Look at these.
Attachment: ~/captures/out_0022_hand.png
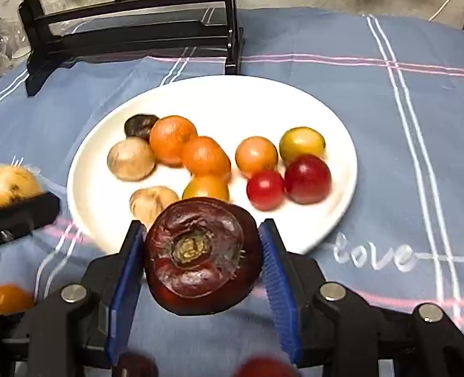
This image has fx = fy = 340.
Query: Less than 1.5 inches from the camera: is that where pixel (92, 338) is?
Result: no
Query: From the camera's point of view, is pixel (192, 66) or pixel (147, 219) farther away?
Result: Pixel (192, 66).
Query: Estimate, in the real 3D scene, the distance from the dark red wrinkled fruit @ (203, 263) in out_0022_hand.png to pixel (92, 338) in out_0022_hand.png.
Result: Somewhere around 1.8 inches.
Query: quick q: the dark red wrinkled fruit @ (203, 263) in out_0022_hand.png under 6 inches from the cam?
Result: yes
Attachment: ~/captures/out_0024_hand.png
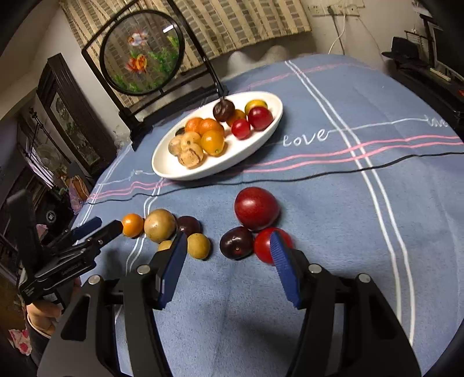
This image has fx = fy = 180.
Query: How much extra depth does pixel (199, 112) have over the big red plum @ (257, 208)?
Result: Something like 9.5 inches.
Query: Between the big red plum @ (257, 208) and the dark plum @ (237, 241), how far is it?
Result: Roughly 1.3 inches in a straight line.
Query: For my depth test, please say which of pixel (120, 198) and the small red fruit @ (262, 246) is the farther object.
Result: pixel (120, 198)
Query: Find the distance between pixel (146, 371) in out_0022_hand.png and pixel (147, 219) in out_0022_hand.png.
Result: That's roughly 4.4 inches.
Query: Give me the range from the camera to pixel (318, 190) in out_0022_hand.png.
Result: Depth: 10.2 inches.
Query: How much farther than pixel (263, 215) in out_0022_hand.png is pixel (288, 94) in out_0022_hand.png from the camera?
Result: Around 2.8 inches deeper.
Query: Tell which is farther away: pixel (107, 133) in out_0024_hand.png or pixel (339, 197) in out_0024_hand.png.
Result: Pixel (107, 133) in out_0024_hand.png is more distant.
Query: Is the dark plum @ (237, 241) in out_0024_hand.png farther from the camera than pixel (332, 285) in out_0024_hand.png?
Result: yes
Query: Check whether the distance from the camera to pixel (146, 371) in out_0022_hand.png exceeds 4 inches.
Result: yes
